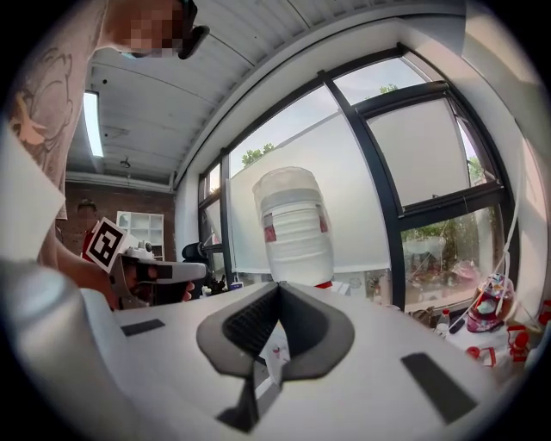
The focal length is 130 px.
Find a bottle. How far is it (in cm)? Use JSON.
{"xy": [294, 225], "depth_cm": 40.4}
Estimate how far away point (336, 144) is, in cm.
87.4
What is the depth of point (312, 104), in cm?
100.2
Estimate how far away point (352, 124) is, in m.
0.71
